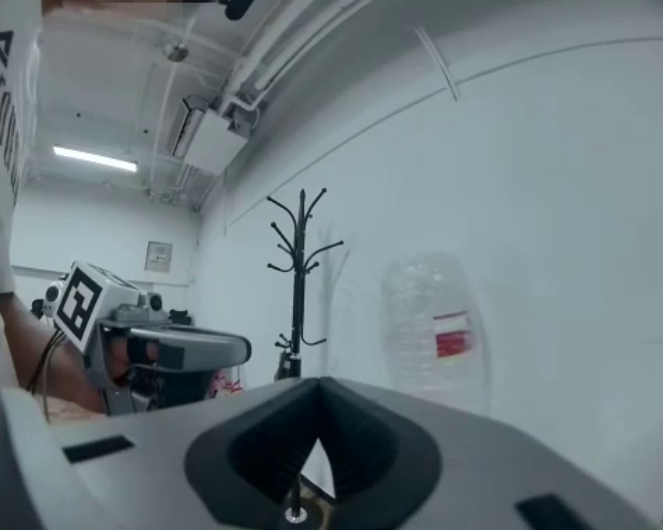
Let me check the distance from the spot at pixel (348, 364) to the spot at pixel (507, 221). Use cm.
87.1 cm
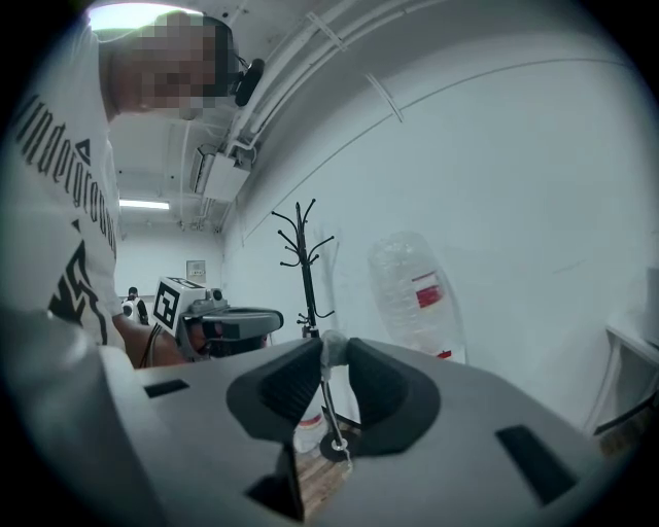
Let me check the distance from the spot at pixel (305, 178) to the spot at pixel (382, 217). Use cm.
86.2 cm
